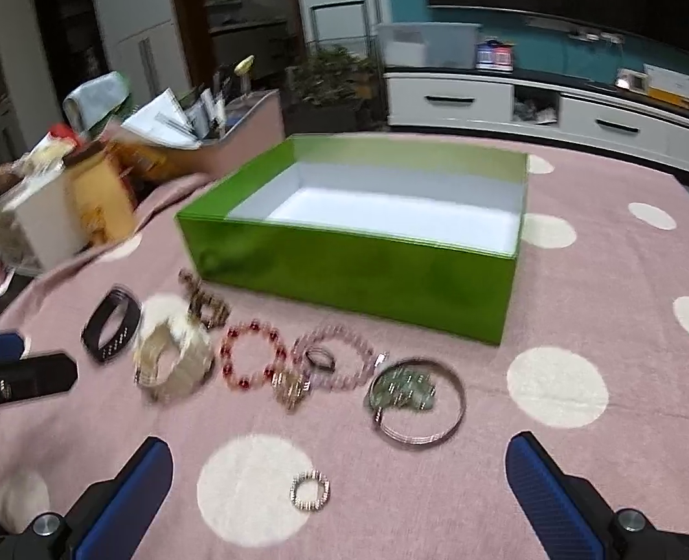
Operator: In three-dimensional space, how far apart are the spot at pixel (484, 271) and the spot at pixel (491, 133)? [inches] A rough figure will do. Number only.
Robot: 72
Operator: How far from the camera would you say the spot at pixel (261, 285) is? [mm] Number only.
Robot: 327
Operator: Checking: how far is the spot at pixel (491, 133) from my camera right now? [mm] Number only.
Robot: 1775
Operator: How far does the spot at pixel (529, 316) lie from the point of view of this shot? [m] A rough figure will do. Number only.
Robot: 0.28
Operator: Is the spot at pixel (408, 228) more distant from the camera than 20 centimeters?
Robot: Yes
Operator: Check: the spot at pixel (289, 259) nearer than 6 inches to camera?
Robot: No
